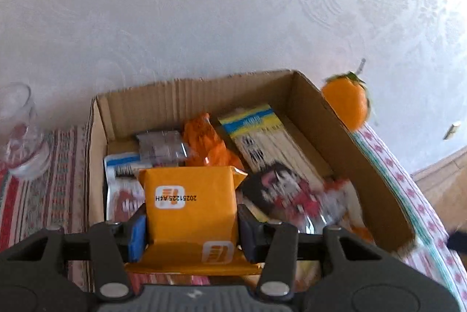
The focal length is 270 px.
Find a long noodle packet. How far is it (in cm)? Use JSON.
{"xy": [259, 134], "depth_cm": 29.0}
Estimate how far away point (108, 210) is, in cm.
22.6
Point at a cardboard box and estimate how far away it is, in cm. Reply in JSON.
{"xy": [119, 114], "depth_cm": 29.7}
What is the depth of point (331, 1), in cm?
30.7
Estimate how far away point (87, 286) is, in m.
0.200
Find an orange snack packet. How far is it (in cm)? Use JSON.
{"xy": [192, 223], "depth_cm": 12.3}
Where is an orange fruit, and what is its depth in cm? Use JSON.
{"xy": [344, 91], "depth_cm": 31.8}
